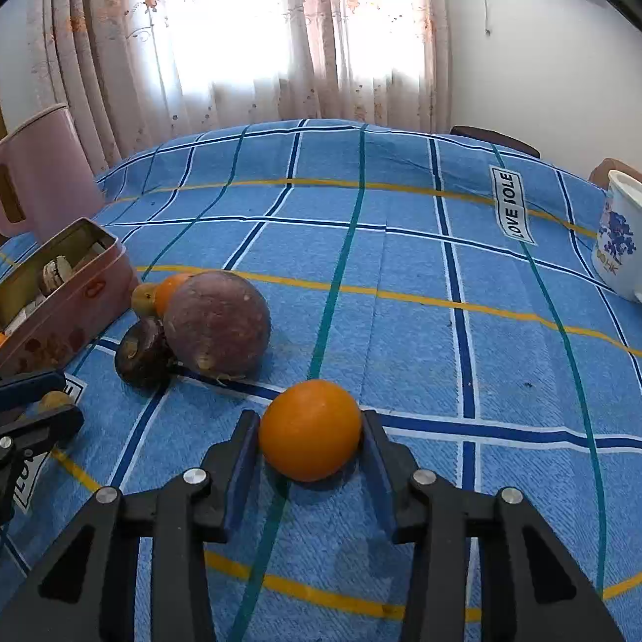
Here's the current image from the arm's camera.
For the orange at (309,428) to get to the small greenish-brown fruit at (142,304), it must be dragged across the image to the left.
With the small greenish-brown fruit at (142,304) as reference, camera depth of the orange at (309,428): closer.
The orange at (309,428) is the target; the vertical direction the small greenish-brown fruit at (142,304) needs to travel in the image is down.
